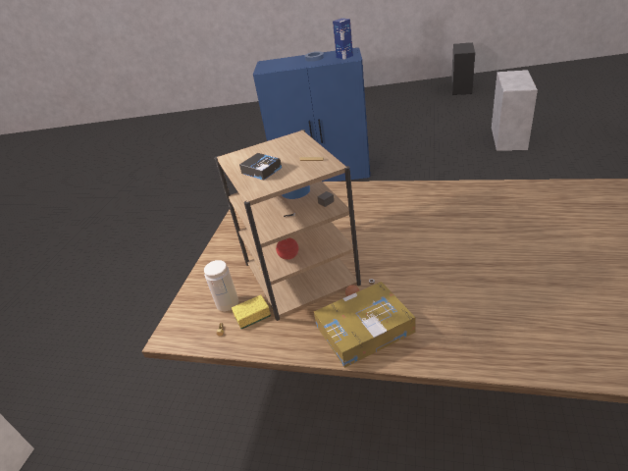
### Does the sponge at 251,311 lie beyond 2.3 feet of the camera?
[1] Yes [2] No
1

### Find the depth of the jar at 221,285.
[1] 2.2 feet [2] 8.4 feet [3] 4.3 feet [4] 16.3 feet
3

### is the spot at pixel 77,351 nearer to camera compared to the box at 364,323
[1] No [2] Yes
1

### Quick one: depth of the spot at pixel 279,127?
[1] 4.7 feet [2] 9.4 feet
2

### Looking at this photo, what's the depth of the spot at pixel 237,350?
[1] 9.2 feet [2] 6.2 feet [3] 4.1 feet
3

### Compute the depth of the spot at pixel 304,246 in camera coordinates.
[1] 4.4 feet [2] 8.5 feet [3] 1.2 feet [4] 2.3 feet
1

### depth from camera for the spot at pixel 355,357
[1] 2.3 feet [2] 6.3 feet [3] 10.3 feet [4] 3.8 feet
4

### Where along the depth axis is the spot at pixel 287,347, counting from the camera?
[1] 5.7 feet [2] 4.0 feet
2

